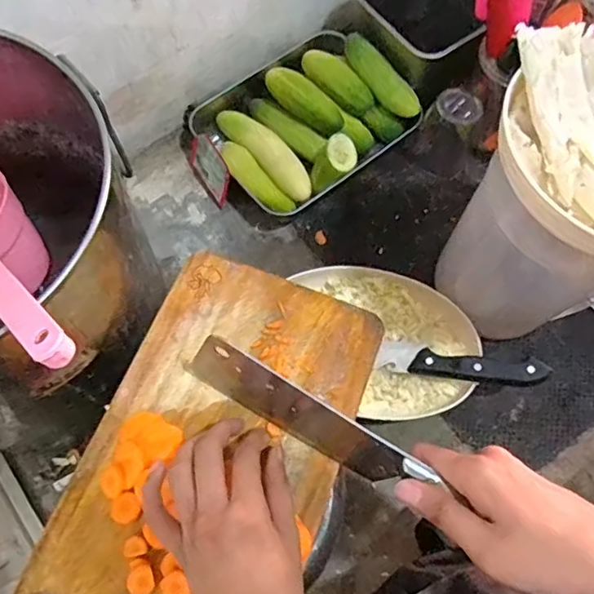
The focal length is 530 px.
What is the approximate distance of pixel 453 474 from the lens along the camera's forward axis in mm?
322

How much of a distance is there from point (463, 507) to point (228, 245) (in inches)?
16.34

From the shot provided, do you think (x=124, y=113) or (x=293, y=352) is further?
(x=124, y=113)

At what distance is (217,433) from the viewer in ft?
1.182

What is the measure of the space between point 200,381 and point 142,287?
0.323ft

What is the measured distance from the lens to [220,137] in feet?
2.294

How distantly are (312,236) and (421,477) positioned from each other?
0.369 metres

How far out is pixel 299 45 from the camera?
0.718 meters

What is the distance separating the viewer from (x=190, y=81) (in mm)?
649

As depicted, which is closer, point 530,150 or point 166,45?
point 530,150

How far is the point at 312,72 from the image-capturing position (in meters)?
0.679

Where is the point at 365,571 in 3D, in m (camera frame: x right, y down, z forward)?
(0.068, 0.269, 0.520)

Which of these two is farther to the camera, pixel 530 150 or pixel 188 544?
pixel 530 150

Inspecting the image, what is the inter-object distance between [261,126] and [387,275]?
0.798ft

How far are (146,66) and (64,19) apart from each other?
0.375 feet

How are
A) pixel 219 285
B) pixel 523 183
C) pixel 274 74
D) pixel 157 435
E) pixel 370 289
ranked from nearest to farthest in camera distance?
pixel 523 183 < pixel 157 435 < pixel 219 285 < pixel 370 289 < pixel 274 74

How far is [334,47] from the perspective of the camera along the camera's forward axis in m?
0.719

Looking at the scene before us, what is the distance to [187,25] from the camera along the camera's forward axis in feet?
1.910

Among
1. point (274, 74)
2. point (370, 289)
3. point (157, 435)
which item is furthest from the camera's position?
point (274, 74)

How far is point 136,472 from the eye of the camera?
377 mm

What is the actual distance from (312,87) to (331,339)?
354mm

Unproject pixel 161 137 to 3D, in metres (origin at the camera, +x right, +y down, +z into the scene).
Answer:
(-0.177, -0.209, 0.694)

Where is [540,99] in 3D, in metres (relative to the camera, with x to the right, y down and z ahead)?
(0.171, -0.139, 0.373)
